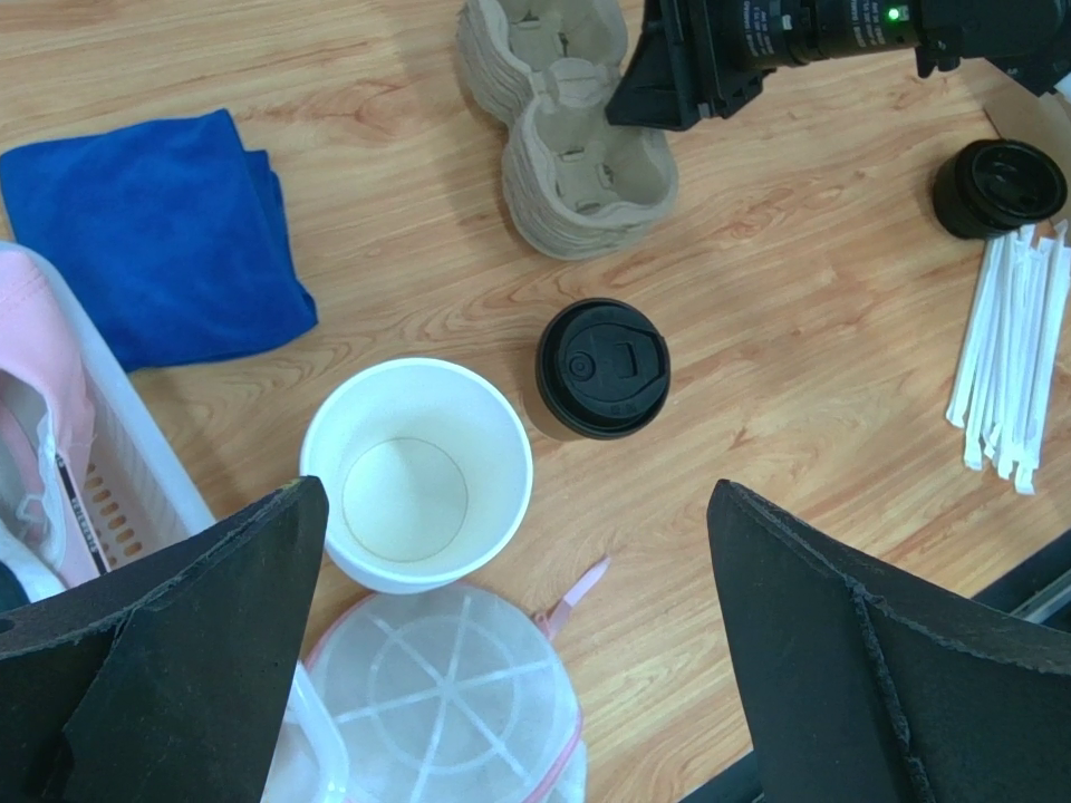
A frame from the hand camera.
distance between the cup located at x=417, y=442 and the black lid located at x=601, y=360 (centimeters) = 13.5
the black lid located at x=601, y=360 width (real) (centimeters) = 8.3
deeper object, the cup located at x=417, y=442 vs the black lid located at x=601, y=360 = black lid
